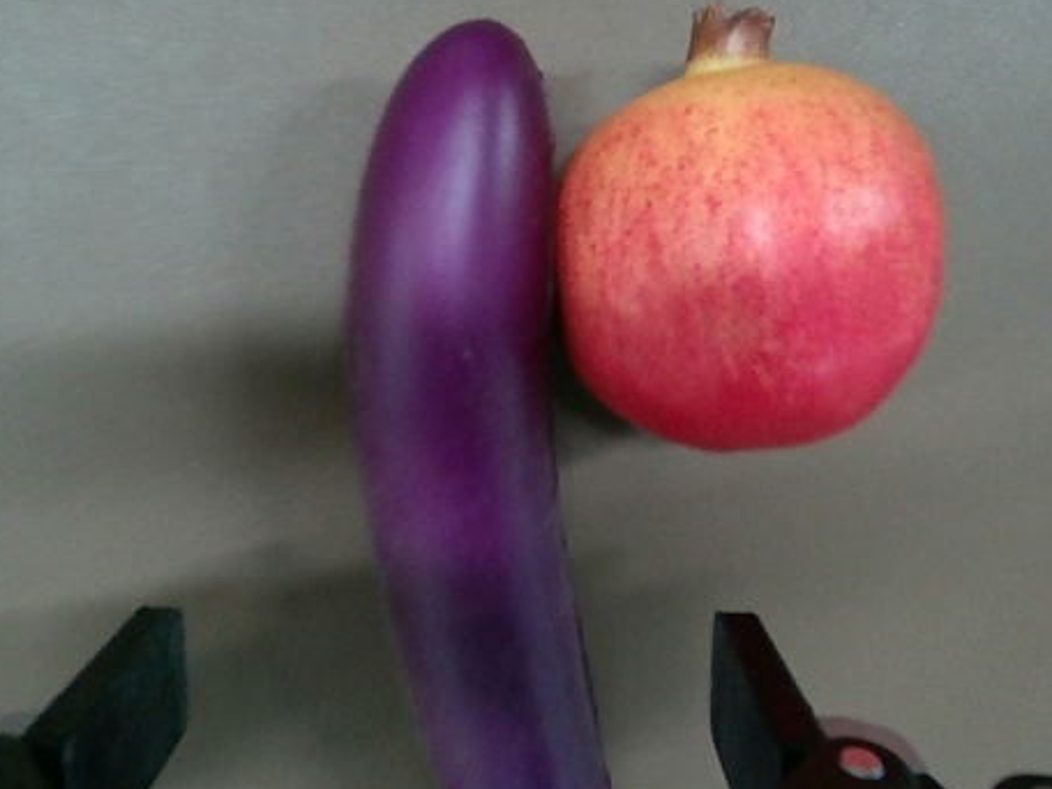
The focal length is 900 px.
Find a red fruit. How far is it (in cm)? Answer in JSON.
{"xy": [750, 254], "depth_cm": 14.9}
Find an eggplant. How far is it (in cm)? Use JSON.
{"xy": [455, 421], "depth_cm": 16.8}
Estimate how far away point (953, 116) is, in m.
0.24
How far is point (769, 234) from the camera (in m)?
0.15
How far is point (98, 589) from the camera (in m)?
0.18
